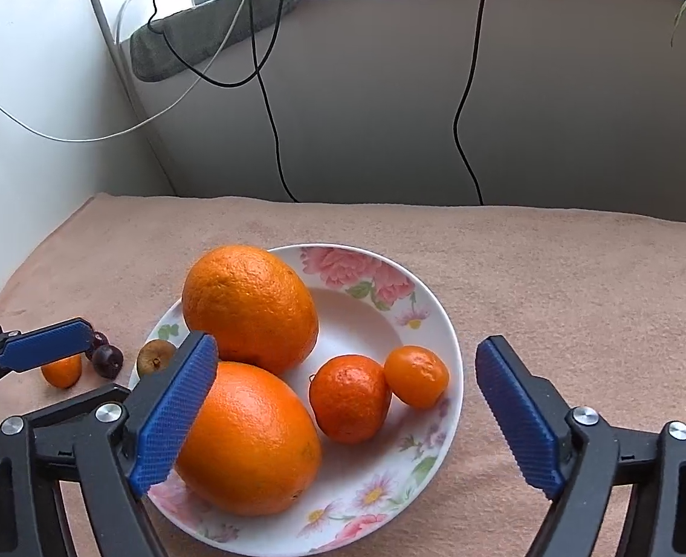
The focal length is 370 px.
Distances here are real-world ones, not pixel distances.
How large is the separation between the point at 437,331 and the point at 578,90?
295 mm

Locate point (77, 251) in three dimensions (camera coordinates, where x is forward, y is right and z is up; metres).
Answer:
(0.361, -0.317, 0.024)

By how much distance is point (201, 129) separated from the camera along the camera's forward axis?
0.473 meters

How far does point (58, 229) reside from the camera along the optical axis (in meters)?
0.406

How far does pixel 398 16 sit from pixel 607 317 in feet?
1.029

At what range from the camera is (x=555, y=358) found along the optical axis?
176mm

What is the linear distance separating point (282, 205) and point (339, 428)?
229 mm

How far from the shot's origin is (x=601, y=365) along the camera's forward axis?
16.3cm

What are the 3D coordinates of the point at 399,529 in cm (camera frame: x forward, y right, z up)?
(13.8, 2.5, -11.4)

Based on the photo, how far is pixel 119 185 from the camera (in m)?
0.503

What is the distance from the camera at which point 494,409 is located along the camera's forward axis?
96mm

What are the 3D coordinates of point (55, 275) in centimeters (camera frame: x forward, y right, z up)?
(33.6, -33.1, -0.7)

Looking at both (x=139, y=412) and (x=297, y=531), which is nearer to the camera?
(x=139, y=412)

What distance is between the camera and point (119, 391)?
11.0 cm

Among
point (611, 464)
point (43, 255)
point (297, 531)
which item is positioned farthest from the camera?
point (43, 255)

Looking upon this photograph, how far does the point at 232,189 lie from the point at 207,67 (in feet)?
0.640

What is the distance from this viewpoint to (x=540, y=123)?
316mm

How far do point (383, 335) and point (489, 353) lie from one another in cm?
9.6

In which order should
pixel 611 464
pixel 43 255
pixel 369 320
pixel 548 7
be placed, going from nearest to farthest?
1. pixel 611 464
2. pixel 369 320
3. pixel 548 7
4. pixel 43 255

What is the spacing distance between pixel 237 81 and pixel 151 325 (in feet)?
1.015

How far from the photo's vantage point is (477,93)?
1.043ft

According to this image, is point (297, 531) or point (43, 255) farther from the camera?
point (43, 255)

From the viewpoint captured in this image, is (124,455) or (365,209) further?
(365,209)
